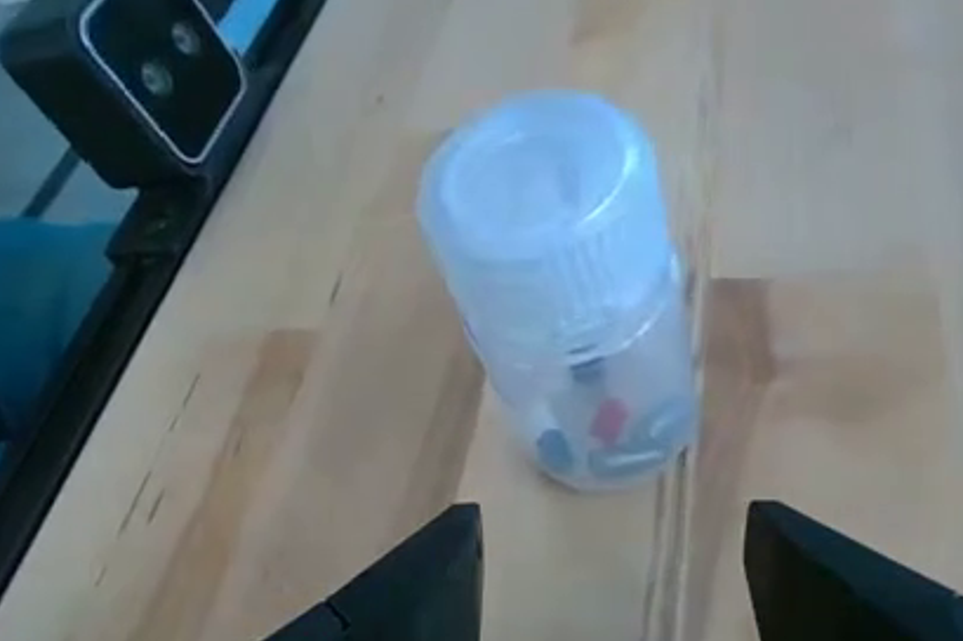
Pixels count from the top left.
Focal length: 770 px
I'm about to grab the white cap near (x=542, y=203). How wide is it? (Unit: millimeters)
Probably around 31 mm.

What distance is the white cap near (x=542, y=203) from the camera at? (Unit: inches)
The camera is 3.7 in from the white cap near (x=542, y=203).

